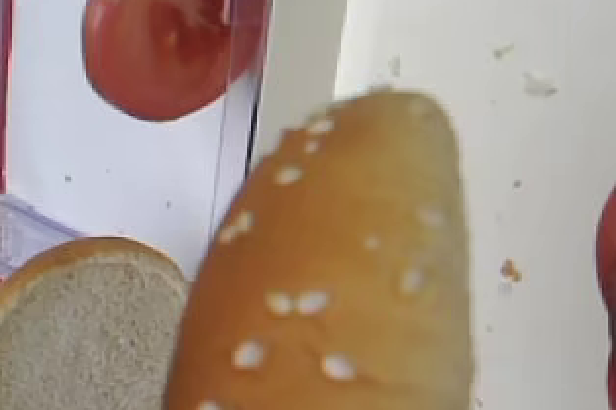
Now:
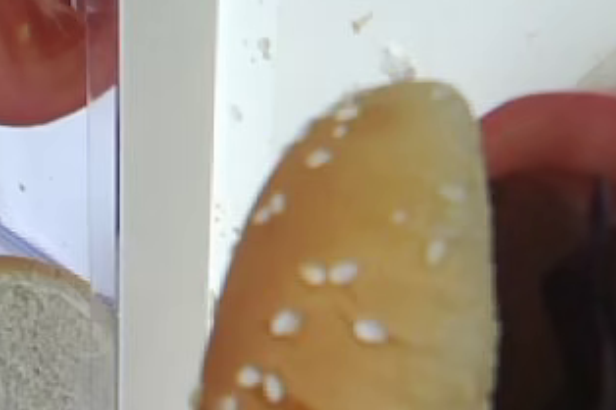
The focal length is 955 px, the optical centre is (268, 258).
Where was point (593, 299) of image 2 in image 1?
out of view
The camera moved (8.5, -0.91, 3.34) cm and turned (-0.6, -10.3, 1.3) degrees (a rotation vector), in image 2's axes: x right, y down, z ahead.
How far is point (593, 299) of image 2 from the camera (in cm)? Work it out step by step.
Match in image 1: out of view, so can't triangulate
Depth by eye ≈ 11.8 cm
